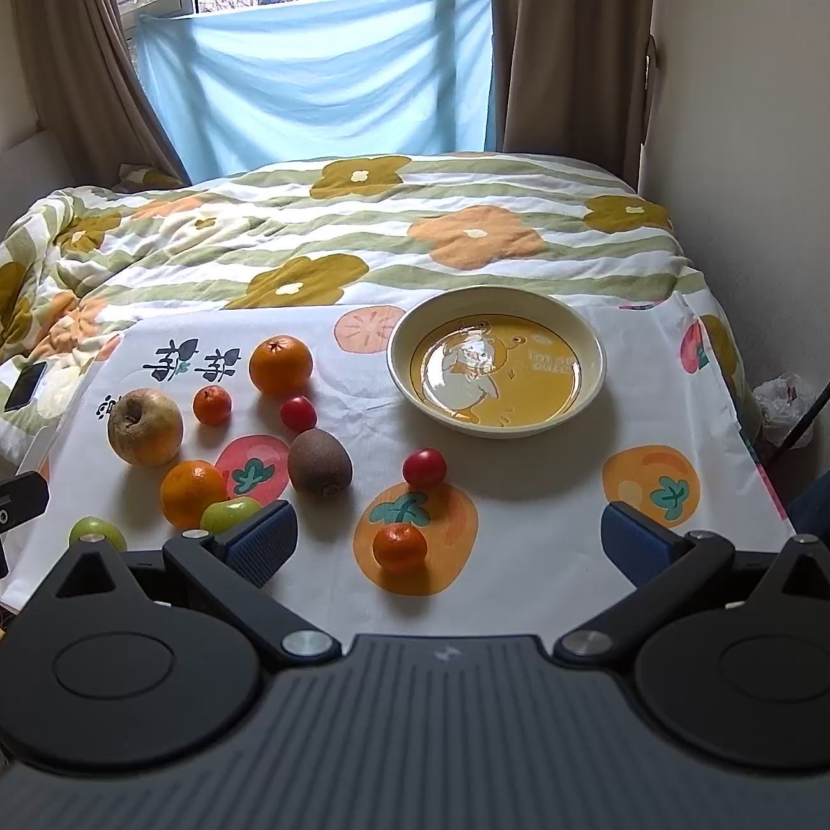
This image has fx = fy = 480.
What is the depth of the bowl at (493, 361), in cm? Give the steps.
Actual size ≈ 19.7 cm
Edge pixels: (387, 356), (604, 368)
Size in the image = sqrt((604 - 387)^2 + (368 - 356)^2) = 217 px
Distance = focal length * actual size / size in the image = 480 * 19.7 / 217 = 43.6 cm
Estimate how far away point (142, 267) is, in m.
1.00
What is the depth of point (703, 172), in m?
1.03
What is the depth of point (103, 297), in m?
0.93
